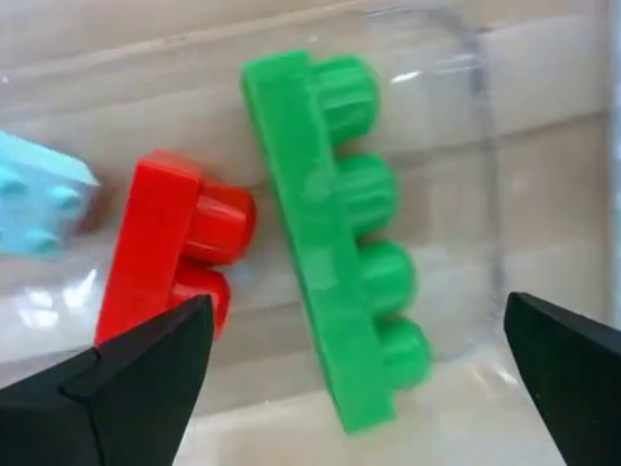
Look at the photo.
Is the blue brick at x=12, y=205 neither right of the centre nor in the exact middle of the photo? yes
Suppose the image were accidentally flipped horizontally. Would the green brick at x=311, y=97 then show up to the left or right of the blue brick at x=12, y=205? left
